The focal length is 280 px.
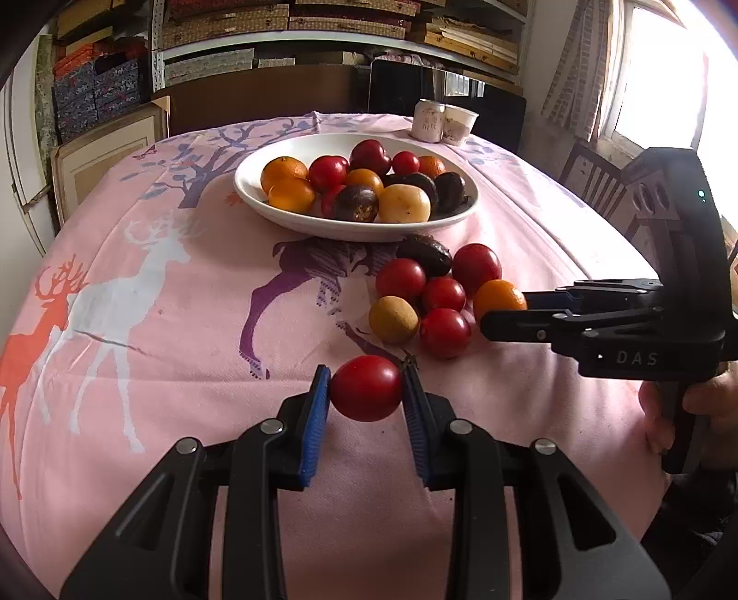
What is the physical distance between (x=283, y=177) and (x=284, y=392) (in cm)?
18.6

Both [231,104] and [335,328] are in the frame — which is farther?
[231,104]

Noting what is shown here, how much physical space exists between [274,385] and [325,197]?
0.505 ft

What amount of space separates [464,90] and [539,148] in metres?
0.579

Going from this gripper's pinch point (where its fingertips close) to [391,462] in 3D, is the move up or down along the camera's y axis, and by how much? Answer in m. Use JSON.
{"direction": "down", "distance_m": 0.041}

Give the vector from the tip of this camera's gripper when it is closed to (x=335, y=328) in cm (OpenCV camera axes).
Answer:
(-1.8, -2.0, 4.2)

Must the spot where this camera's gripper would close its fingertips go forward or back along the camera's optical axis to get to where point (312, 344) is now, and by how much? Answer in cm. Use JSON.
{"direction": "forward", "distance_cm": 3.2}

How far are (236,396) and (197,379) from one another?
0.027m

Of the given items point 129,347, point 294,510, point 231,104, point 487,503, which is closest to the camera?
point 487,503

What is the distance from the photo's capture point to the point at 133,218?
0.231 metres

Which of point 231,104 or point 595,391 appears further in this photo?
point 231,104

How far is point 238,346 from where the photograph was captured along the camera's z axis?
155 mm

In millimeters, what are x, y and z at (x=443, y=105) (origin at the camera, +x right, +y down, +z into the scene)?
(162, -407, 463)

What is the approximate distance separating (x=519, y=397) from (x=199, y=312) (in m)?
0.211

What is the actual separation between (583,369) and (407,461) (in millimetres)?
91

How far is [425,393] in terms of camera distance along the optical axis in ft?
0.301

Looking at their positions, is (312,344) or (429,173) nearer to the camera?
(312,344)

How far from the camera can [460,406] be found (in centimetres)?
14.3

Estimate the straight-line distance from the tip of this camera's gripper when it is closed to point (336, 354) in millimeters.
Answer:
34

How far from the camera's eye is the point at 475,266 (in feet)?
0.609

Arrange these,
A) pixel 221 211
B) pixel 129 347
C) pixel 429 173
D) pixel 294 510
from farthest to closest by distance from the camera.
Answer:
pixel 429 173, pixel 221 211, pixel 129 347, pixel 294 510

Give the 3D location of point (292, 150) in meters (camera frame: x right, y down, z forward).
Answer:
(-0.094, -0.197, 0.319)

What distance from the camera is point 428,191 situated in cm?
24.0

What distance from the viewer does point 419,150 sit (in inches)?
13.47

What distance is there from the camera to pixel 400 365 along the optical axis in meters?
0.158

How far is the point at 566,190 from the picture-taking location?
16.94 inches

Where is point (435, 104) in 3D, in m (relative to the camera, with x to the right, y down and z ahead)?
(0.141, -0.400, 0.455)
